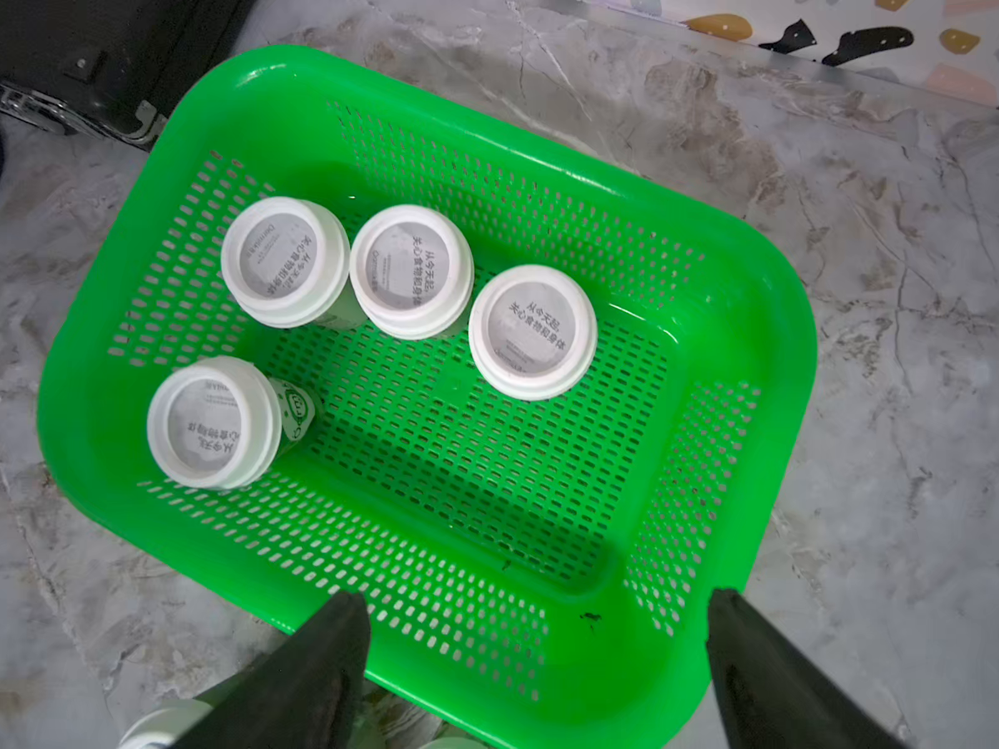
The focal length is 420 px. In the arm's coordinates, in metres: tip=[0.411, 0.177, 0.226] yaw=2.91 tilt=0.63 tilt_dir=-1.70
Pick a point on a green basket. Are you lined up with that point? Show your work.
Green basket: pixel (536, 534)
Going straight down, the gripper lands at: (560, 501)
Offset right in the picture ≈ -0.017 m
Offset up in the picture ≈ -0.021 m
Picture right, in the arm's axes = (cos(yaw), sin(yaw)) = (cos(2.91), sin(2.91)) = (-0.973, 0.230)
Picture up, in the arm's axes = (-sin(yaw), cos(yaw)) = (-0.230, -0.973)
Move = offset right × picture right + offset up × picture up = -0.017 × (-0.973, 0.230) + (-0.021) × (-0.230, -0.973) = (0.021, 0.017) m
New position = tip + move = (0.411, 0.177) + (0.021, 0.017) = (0.432, 0.194) m
Length of the move = √(0.021² + 0.017²) = 0.027 m
Lined up (within 0.02 m)? 0.027 ≥ 0.02, so no
